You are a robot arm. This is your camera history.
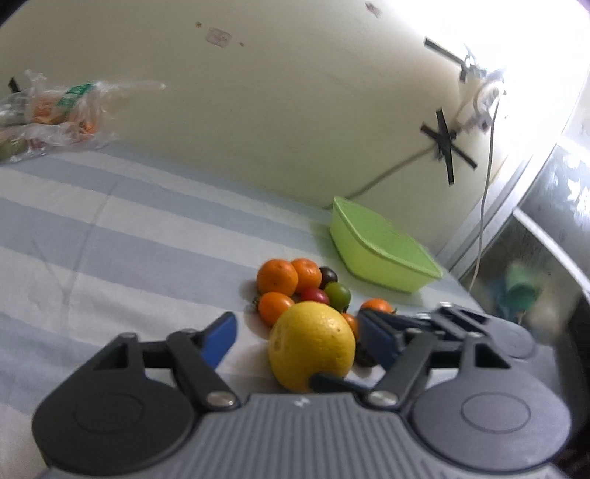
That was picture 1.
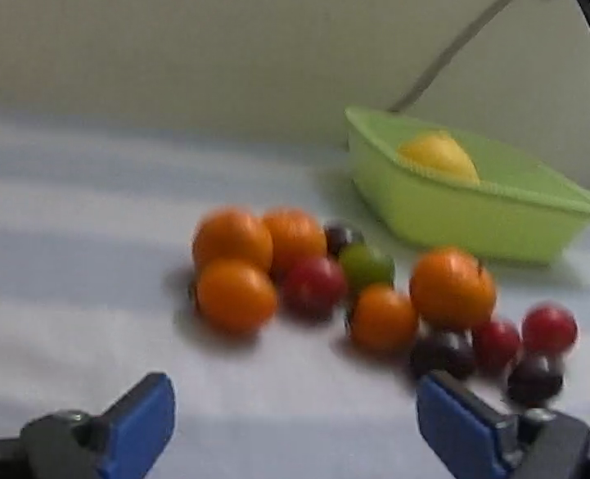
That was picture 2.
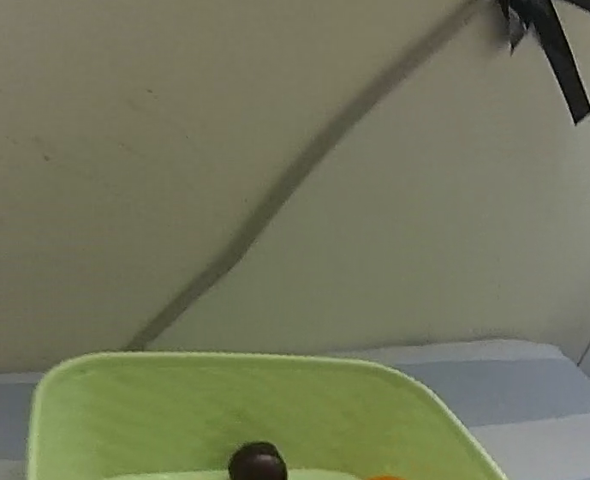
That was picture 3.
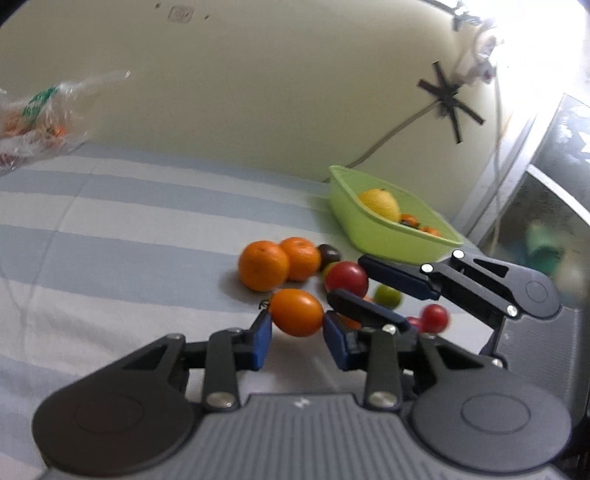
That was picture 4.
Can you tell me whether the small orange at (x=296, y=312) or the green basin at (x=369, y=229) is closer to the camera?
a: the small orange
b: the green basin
a
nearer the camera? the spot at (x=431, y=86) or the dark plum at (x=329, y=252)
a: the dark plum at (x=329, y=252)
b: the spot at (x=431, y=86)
a
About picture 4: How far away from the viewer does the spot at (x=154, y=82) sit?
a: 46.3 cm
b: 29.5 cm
b
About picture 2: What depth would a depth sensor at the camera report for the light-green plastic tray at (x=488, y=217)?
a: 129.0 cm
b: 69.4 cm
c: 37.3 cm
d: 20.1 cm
c
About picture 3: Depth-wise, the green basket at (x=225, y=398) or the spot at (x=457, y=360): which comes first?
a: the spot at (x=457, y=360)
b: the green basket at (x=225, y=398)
b
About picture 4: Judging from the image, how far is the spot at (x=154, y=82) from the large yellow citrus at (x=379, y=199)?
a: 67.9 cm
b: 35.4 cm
b
